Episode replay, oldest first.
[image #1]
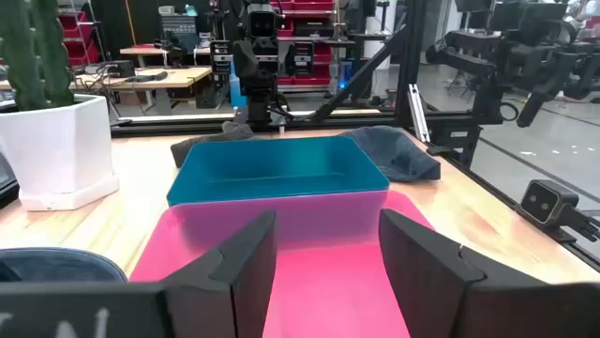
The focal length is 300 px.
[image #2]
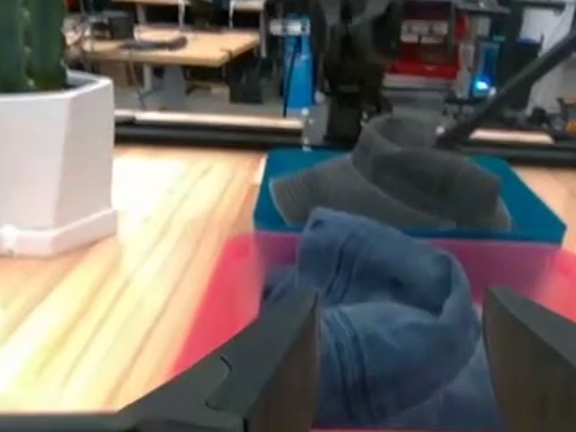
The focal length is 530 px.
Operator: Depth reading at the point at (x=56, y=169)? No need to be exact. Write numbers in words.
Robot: forty-eight centimetres
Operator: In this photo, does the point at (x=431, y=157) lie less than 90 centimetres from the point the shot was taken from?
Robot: yes
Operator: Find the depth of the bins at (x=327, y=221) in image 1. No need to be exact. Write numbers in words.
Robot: thirty-five centimetres
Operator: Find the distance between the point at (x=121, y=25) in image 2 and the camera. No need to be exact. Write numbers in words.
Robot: two hundred twenty-two centimetres
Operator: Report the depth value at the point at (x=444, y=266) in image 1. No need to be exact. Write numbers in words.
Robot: seven centimetres
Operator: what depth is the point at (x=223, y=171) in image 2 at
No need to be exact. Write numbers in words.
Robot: seventy-one centimetres
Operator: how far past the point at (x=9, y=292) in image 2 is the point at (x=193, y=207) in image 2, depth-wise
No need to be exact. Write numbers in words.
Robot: fifteen centimetres
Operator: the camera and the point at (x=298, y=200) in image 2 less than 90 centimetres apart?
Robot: yes
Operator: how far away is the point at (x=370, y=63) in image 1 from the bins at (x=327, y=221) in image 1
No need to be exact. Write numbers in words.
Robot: fifty-one centimetres
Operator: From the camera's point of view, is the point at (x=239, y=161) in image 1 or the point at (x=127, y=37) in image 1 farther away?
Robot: the point at (x=127, y=37) in image 1
